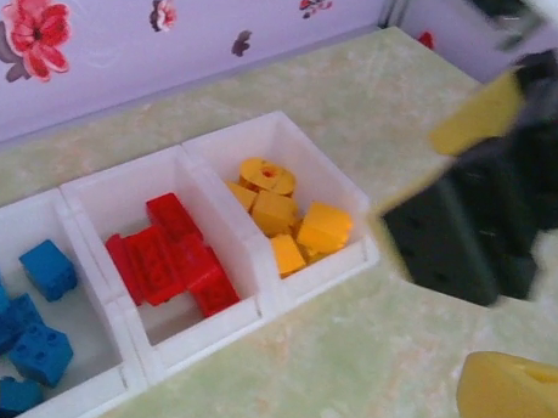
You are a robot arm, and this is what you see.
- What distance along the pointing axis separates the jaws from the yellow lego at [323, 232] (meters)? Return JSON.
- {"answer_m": 0.299}
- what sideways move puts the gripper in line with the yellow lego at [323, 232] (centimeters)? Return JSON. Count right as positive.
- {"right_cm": 8.8}
